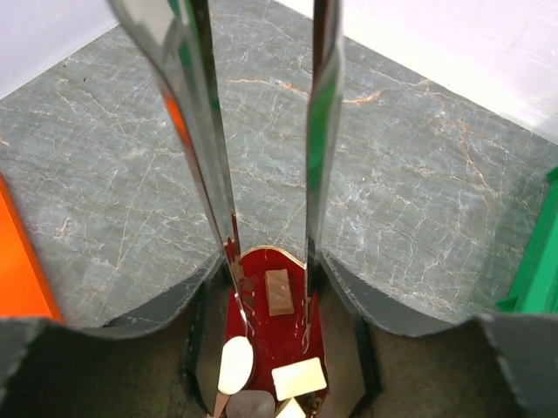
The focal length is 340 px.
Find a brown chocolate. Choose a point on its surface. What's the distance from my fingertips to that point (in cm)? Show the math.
Where the fingertips would meet: at (273, 257), depth ≈ 14.9 cm
Brown chocolate: at (277, 287), depth ≈ 27.8 cm
Forward = object depth − fingertip depth = 27.8 − 14.9 = 12.9 cm
Right of the fingertips ≈ 0.2 cm
Down from the fingertips ≈ 4.3 cm
Total distance = √(forward² + right² + down²) = √(12.9² + 0.2² + 4.3²) = 13.6 cm
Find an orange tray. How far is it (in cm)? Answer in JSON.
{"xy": [26, 295], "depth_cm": 29.3}
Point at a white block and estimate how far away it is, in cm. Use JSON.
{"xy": [301, 378], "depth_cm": 24.6}
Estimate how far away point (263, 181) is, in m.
0.342
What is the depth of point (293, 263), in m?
0.285
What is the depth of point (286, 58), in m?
0.421
